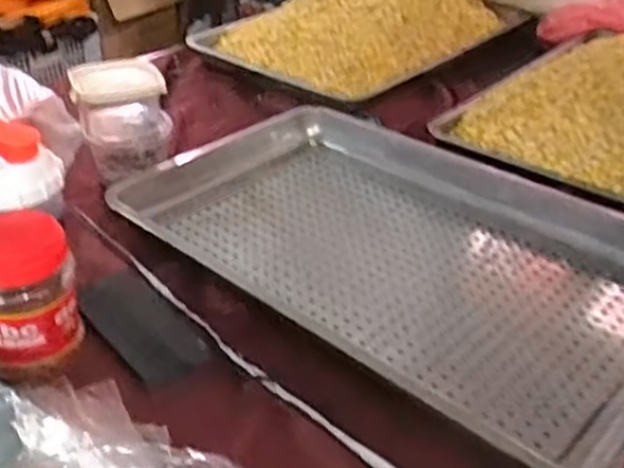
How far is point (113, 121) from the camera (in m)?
0.942
